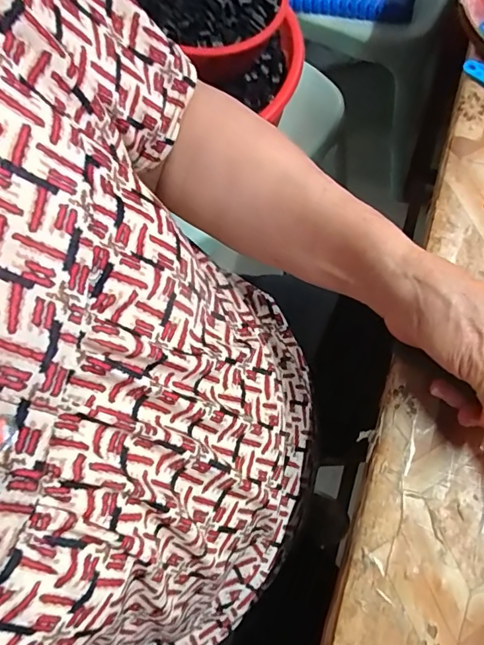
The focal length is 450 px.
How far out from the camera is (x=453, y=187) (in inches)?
13.55

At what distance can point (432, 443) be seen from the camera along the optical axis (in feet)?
0.926

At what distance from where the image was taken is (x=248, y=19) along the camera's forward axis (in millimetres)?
601

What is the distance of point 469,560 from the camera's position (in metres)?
0.255

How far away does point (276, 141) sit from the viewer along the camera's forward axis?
322 millimetres

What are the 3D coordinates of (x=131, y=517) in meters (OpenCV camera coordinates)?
(-0.048, 0.098, 0.229)

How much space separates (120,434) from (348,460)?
672 mm

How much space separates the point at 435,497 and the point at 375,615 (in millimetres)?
81

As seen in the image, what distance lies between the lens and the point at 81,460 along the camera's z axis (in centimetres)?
20.6

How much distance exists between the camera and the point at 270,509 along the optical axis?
0.320 metres

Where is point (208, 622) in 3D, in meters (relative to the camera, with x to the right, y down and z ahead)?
(-0.020, 0.255, 0.374)

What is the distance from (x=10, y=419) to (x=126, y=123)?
0.583 feet

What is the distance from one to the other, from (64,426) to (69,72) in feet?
0.511

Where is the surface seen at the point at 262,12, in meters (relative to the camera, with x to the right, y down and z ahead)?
(0.042, -0.387, 0.605)

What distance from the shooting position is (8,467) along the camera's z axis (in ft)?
0.614

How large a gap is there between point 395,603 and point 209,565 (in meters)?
0.119

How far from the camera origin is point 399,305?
25.9 cm
